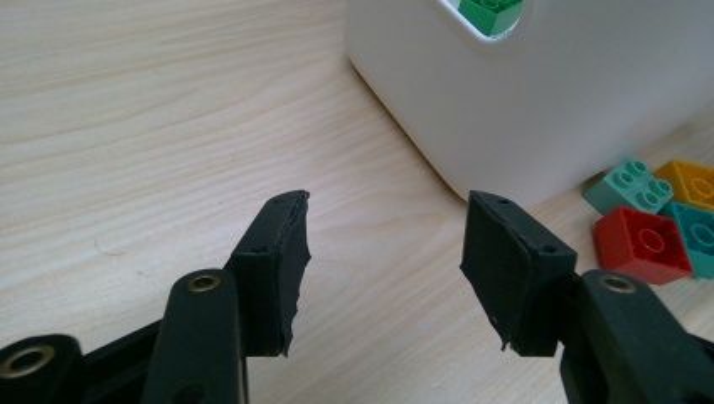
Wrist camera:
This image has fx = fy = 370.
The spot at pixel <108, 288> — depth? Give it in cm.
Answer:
15.1 centimetres
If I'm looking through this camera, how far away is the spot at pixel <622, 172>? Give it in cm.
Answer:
20.7 centimetres
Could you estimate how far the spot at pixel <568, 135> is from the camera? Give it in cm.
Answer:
14.0 centimetres
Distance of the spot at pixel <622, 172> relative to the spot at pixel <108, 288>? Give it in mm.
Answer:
266 millimetres
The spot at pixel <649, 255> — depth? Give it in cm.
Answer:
18.3 centimetres
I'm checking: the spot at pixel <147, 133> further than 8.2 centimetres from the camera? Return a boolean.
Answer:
true
